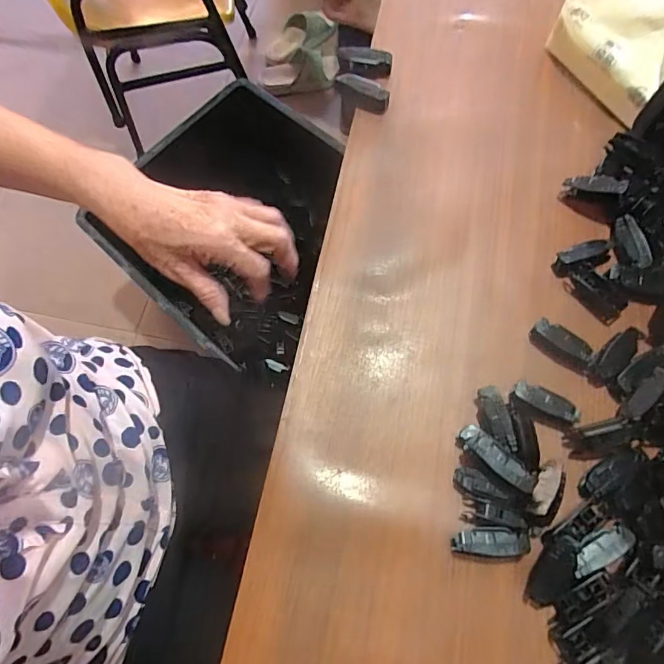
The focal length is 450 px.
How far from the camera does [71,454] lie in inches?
12.81

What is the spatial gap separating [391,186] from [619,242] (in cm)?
20.2

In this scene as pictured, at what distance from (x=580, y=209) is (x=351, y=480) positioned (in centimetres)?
30.4

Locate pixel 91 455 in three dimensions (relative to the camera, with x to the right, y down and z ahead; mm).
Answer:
(-185, 95, 343)

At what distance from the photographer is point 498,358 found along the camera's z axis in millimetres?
357

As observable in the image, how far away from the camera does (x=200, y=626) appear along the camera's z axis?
50.7cm

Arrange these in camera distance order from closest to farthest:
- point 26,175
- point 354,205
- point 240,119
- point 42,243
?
point 26,175, point 354,205, point 240,119, point 42,243

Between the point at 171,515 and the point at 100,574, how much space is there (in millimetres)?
83

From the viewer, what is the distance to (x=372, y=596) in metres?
0.30

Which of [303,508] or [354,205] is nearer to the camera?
[303,508]

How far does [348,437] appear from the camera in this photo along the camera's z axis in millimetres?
341

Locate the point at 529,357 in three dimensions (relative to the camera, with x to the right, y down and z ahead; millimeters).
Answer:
(157, 20, 355)

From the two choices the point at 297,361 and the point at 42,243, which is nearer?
the point at 297,361

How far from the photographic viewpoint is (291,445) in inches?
13.40

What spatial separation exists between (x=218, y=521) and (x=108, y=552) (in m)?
0.21

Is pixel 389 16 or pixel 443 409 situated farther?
pixel 389 16

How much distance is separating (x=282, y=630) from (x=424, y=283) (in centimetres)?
27.6

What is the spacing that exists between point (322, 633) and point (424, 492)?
114mm

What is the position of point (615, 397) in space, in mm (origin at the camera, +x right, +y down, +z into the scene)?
(216, 50, 341)

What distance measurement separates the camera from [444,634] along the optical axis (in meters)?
0.29

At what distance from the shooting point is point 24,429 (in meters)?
0.30

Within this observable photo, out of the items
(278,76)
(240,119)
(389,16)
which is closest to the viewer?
(389,16)

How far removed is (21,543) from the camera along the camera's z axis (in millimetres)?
286
